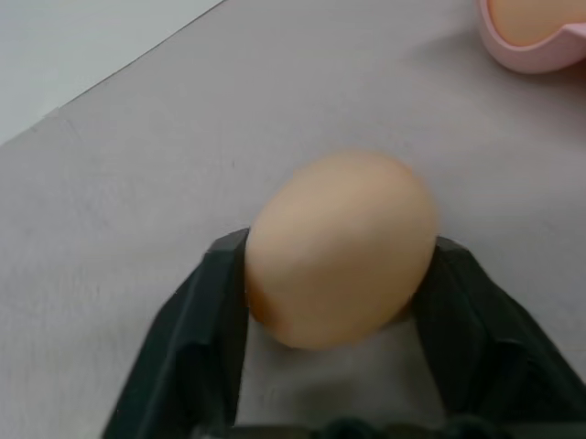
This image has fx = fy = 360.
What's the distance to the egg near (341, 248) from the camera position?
2.9 in
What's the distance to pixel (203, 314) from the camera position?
2.6 in
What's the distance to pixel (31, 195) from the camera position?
5.1 in
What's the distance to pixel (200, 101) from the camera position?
5.6 in
